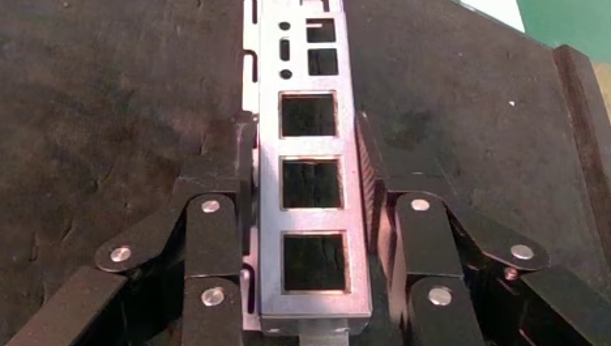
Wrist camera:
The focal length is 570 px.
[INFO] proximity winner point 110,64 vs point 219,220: point 219,220
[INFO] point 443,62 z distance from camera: 10 inches
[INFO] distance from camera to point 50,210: 6 inches
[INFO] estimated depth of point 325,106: 6 inches
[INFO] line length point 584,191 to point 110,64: 9 inches
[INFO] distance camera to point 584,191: 11 inches
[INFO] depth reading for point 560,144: 11 inches
